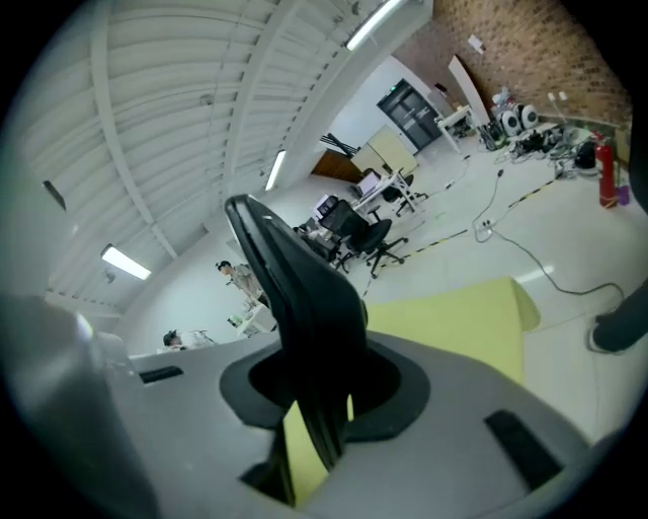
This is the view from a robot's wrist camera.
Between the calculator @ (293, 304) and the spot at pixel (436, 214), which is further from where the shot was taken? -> the spot at pixel (436, 214)
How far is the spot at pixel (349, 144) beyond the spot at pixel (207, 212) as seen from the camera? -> 299 cm
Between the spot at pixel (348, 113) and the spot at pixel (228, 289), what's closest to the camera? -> the spot at pixel (228, 289)
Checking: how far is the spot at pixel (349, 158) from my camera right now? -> 542 cm
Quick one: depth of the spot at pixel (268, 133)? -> 237 cm
